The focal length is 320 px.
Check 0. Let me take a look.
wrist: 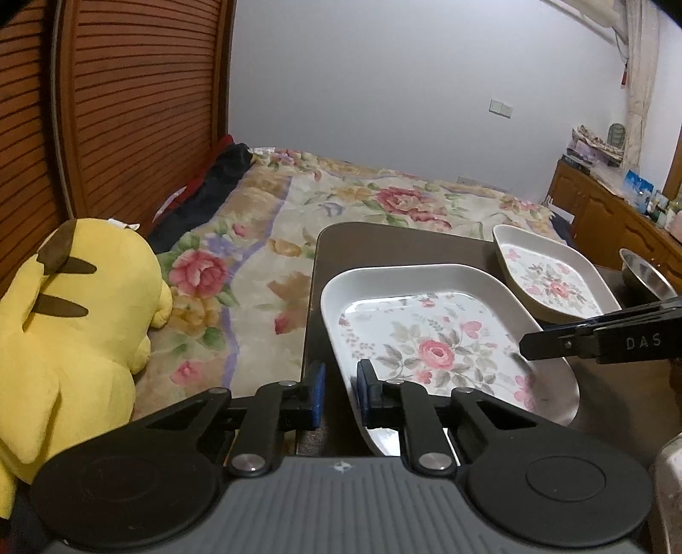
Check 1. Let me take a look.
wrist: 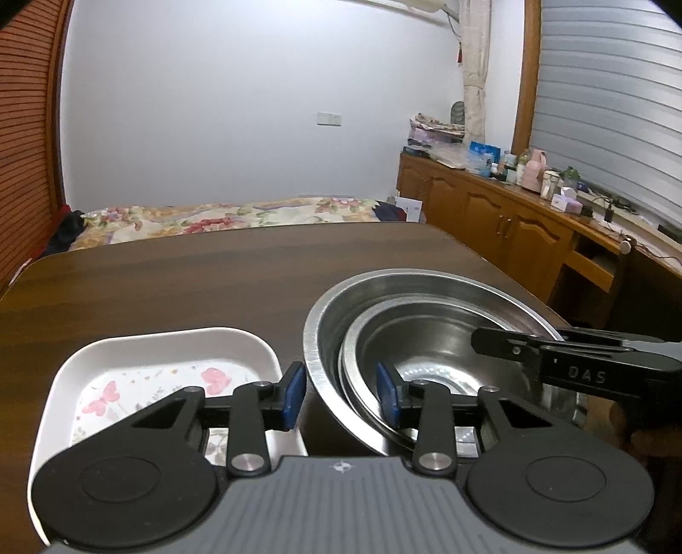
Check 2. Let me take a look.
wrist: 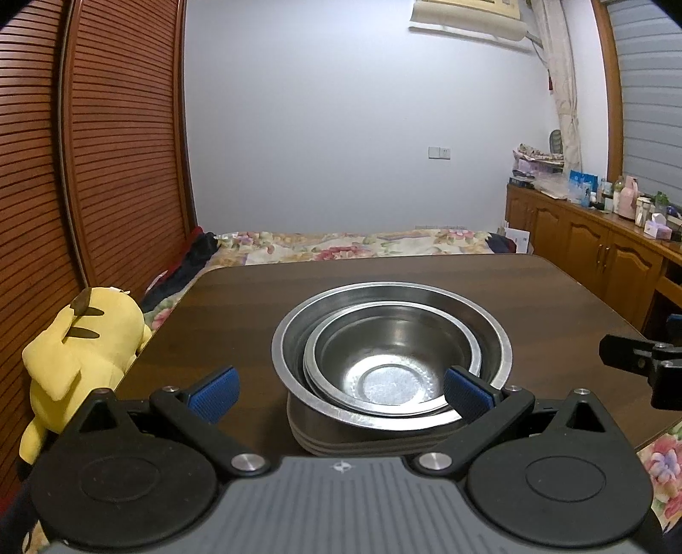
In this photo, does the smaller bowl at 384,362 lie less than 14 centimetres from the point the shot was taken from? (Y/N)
N.
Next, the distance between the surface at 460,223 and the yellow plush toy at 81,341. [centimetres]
243.8 centimetres.
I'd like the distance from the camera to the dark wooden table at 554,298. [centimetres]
42.4 centimetres.
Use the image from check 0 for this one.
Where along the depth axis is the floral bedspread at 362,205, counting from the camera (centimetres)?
99.3 centimetres.
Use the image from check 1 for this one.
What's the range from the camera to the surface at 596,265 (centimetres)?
94.5 centimetres.
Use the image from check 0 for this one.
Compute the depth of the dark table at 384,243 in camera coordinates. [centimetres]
29.2 centimetres.
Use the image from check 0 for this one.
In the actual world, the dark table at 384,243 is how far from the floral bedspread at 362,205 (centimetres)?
74.2 centimetres.
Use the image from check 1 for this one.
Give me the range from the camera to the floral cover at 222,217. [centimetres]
124.5 centimetres.
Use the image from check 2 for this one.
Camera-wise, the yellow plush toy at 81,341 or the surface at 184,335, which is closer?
The surface at 184,335.
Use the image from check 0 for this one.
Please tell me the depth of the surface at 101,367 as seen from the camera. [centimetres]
29.6 centimetres.
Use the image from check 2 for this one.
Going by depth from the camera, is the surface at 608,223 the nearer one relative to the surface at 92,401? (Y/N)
N.
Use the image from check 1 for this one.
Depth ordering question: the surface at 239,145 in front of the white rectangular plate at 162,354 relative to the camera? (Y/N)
N.
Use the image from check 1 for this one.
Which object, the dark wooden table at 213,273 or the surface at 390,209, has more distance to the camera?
The surface at 390,209.
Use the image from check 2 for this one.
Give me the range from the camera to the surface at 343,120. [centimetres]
199.2 centimetres.
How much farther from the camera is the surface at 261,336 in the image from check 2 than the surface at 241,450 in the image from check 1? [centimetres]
29.9 centimetres.
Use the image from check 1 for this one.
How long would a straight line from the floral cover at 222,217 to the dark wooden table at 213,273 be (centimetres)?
104.1 centimetres.
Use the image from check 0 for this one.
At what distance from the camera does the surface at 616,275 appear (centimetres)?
34.3 centimetres.
